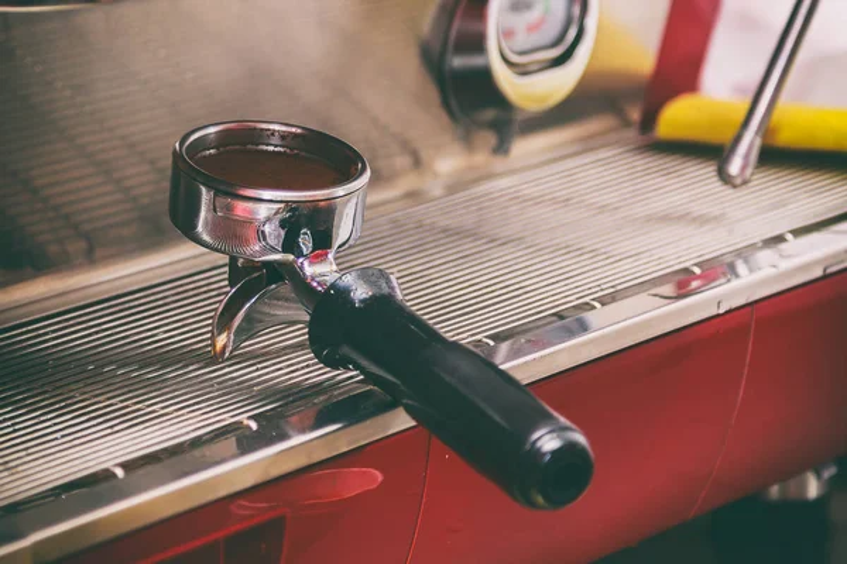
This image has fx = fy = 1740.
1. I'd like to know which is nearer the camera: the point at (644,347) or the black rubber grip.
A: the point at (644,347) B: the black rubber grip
B
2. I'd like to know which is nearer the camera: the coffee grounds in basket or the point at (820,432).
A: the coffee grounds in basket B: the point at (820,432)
A
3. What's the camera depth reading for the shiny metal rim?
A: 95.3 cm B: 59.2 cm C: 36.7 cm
B
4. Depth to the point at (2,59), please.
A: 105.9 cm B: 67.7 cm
B
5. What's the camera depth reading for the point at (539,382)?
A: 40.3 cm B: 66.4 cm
B
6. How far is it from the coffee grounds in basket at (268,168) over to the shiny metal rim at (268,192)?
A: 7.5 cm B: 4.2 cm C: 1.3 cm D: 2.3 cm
B
